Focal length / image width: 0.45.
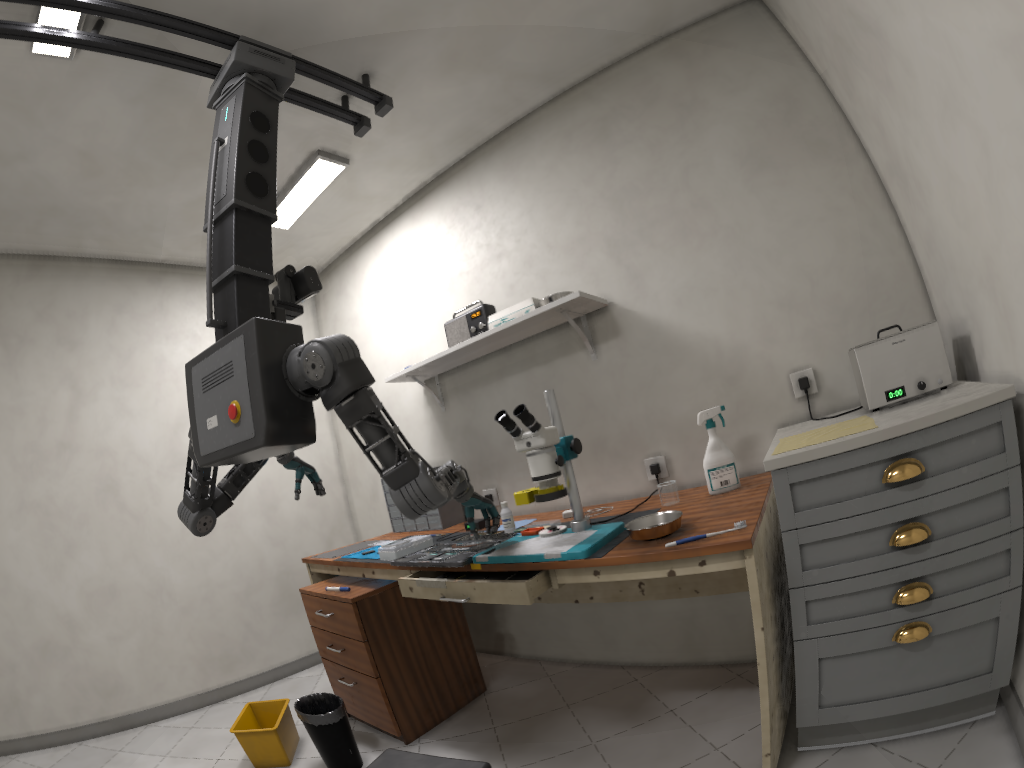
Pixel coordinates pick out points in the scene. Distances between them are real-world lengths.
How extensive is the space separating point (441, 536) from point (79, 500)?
6.172 ft

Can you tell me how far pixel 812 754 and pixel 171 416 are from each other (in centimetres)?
310.0

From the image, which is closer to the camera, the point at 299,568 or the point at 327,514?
the point at 299,568

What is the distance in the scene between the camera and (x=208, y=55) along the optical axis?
104.9cm

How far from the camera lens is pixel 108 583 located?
1.485 m

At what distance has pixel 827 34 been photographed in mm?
856

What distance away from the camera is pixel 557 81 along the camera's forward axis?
1.723m

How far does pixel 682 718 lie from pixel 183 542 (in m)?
2.451

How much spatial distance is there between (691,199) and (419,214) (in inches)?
57.81

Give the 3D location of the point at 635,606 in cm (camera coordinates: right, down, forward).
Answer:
(50.5, 90.9, 167.1)

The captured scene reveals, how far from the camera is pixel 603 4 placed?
1295mm

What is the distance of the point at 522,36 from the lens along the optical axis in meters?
1.422

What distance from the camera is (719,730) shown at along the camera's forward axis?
1047 millimetres

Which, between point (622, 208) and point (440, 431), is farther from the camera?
point (440, 431)

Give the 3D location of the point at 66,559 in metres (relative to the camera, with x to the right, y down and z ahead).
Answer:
(-2.160, 0.851, 1.340)

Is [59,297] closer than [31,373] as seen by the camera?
No

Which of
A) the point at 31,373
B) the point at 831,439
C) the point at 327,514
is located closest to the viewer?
the point at 831,439

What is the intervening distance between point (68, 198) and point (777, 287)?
9.915 feet

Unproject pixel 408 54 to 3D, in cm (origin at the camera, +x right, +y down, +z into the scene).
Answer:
(-39.4, -125.3, 139.4)

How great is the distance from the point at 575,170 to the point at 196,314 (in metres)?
2.281

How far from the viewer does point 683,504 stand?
131.6 cm

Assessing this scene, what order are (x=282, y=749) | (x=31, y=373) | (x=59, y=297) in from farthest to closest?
(x=59, y=297) > (x=31, y=373) > (x=282, y=749)

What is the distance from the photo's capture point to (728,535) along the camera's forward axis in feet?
2.846
